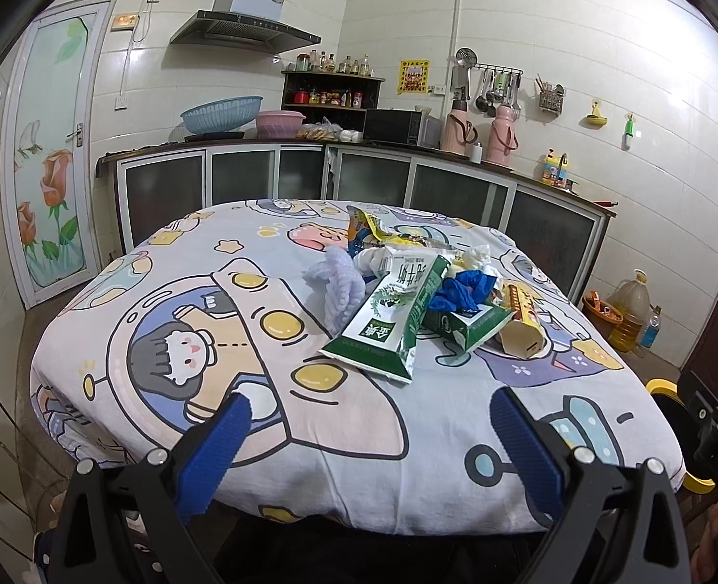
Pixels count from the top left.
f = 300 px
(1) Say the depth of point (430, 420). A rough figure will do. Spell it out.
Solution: two hundred five millimetres
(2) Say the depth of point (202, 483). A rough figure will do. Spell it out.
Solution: sixty-four millimetres
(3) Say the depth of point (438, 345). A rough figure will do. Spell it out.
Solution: two hundred ninety-nine millimetres
